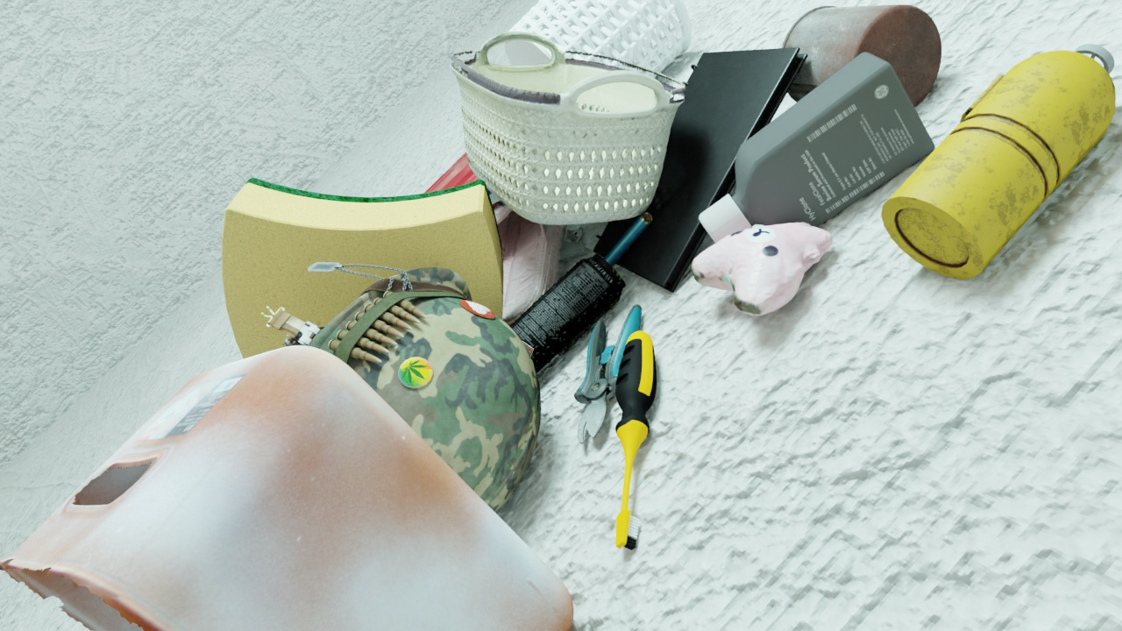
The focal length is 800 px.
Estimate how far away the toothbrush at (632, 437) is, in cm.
57.7
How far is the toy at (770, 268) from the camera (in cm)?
59.9
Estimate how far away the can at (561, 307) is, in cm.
74.1
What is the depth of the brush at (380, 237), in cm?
76.6
